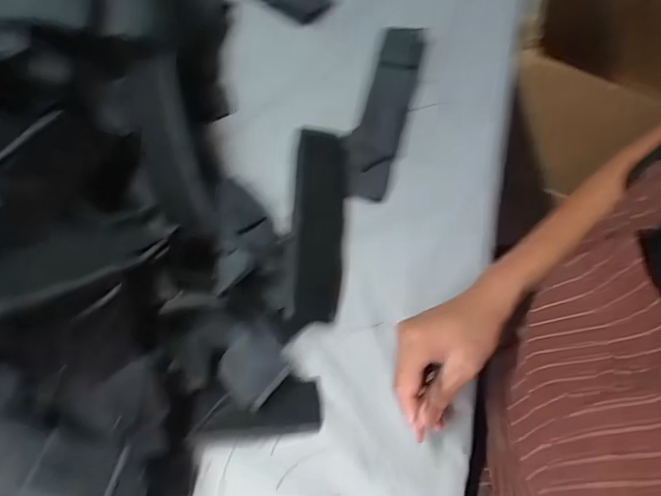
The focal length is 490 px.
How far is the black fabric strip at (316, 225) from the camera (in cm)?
45.6
